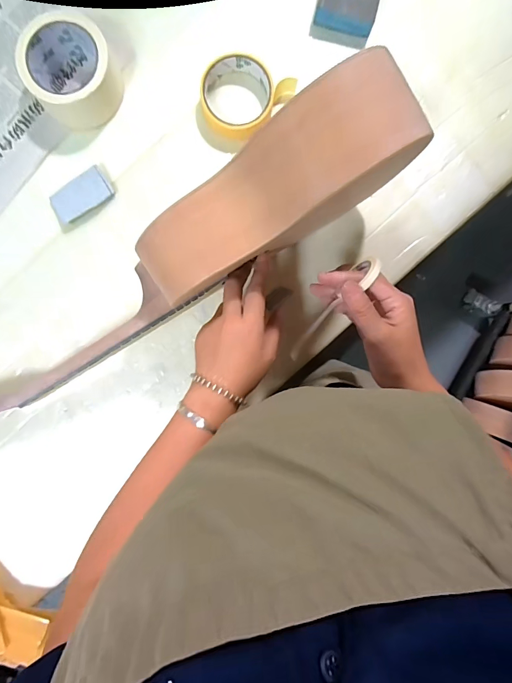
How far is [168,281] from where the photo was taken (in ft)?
1.061

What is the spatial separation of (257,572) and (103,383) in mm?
367

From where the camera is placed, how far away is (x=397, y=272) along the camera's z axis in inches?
18.38

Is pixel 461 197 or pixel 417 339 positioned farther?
pixel 461 197

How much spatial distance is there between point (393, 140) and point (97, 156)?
356 mm

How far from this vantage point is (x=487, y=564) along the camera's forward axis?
145mm

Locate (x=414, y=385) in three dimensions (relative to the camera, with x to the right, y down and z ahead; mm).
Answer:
(137, 38, 321)

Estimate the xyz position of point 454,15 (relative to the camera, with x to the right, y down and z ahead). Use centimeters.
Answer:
(25.1, -41.2, 48.1)

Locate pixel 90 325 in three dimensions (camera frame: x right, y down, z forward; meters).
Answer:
(-0.209, -0.020, 0.462)

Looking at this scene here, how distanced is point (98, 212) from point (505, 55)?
54.2 centimetres

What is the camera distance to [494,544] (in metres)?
0.149

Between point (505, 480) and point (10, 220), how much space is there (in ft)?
1.783

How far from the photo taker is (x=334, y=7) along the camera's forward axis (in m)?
0.435

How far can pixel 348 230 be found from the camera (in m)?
0.467

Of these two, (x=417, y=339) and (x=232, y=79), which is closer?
(x=417, y=339)

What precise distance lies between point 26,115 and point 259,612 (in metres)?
0.562

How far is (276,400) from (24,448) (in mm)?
366

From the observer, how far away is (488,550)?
0.148 metres

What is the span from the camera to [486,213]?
1.207m

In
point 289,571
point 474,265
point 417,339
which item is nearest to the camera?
point 289,571

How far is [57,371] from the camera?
0.390 m

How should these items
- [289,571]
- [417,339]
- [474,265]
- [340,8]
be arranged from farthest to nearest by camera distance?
[474,265]
[340,8]
[417,339]
[289,571]
